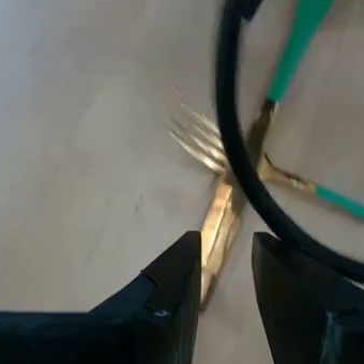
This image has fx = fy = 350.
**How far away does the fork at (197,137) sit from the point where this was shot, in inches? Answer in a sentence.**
I'd say 8.8 inches.

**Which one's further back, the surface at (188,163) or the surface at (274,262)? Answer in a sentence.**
The surface at (188,163) is the farther one.

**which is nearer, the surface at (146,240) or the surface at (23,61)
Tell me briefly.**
The surface at (146,240).

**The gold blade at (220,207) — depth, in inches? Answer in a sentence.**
Its depth is about 8.1 inches.

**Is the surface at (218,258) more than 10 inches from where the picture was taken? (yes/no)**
no

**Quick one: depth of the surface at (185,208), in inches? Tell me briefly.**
Approximately 8.2 inches.

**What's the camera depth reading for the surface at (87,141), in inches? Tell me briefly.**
About 9.1 inches.

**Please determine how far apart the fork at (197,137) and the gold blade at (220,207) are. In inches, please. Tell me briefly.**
About 1.9 inches apart.

